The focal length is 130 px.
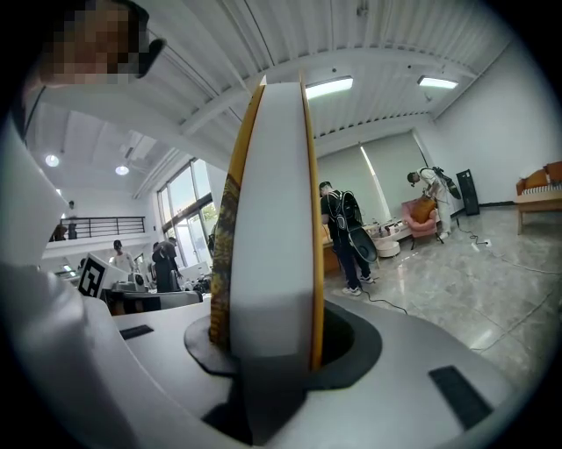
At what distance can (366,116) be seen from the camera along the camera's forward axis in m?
2.37

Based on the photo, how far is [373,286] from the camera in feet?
5.63

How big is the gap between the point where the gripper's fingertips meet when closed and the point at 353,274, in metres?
1.98

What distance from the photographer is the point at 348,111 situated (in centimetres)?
218.7

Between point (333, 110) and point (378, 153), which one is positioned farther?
point (378, 153)

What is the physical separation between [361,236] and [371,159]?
2733mm

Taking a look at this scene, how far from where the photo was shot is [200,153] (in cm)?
185.5

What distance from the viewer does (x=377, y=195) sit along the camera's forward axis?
2963mm

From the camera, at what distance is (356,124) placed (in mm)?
2715

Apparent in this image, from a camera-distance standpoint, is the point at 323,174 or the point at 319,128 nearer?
the point at 319,128

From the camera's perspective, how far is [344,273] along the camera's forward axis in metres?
2.56

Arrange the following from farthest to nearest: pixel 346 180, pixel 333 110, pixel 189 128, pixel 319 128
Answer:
pixel 346 180 → pixel 319 128 → pixel 333 110 → pixel 189 128

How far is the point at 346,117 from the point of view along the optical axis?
7.840 feet

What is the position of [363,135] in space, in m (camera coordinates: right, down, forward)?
(2.141, -2.429, 2.773)

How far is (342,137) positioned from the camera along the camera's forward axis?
2.89 metres

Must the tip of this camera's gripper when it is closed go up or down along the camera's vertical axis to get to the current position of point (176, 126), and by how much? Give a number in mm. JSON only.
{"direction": "up", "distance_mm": 1476}

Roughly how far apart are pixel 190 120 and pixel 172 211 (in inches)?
205.95

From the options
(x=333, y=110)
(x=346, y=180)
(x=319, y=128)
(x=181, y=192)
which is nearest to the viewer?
(x=333, y=110)

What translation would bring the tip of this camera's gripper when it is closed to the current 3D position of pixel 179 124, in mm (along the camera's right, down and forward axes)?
(-1484, -1566, 1253)

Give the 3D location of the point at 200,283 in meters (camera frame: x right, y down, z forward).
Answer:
(-1.728, 1.201, 2.458)

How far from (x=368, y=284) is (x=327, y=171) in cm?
279.8

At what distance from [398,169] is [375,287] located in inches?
124.69

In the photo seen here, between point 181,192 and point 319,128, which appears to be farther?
point 181,192

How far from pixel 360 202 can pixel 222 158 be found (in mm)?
3361

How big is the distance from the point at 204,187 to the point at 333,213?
4.76 metres

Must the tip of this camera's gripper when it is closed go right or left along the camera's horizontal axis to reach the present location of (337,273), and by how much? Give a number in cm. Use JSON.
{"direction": "right", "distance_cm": 121.9}

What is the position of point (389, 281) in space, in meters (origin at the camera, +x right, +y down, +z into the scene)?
(1.665, 0.831, 1.647)
